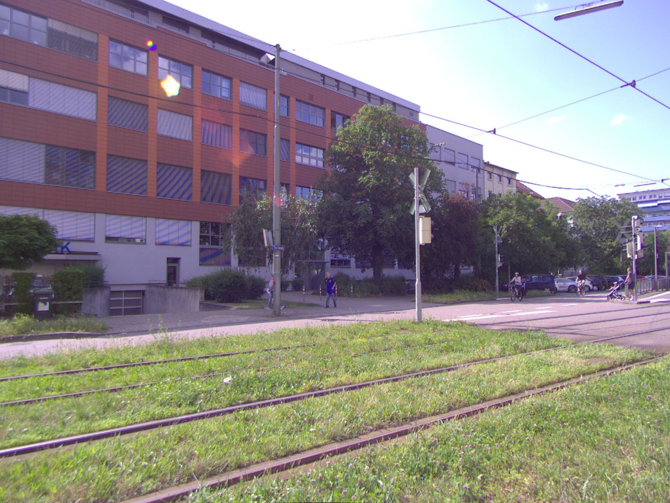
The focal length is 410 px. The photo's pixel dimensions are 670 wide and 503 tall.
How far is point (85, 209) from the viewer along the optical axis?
28.9 m

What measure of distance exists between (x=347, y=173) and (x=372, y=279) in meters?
7.66

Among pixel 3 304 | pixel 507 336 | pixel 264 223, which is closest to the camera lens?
pixel 507 336

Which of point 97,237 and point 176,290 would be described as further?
point 97,237

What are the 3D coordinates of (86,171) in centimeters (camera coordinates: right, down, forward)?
(-1778, -548, 2900)

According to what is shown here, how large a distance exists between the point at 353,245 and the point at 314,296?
7.44 meters

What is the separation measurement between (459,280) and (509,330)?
91.7 ft

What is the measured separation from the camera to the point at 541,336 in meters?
8.86

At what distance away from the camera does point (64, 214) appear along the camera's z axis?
92.1 feet

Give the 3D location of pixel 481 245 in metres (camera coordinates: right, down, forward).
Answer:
(11.85, -0.50, 33.74)

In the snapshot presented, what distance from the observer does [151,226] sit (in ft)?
104

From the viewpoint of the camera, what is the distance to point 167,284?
27.2 meters

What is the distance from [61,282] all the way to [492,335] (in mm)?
14700

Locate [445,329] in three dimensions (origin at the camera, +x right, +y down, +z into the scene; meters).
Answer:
(2.67, 1.82, 10.06)

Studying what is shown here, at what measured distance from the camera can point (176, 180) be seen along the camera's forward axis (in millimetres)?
33297

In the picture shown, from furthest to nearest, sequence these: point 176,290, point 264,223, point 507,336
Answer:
point 176,290
point 264,223
point 507,336

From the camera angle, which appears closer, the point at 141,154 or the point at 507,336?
the point at 507,336

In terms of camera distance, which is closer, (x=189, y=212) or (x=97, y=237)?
(x=97, y=237)

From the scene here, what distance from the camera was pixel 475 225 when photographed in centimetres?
3931

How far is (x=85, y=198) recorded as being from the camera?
94.5 ft

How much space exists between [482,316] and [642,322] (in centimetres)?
414

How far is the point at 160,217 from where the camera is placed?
3232 centimetres

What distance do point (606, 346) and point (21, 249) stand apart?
59.5 feet
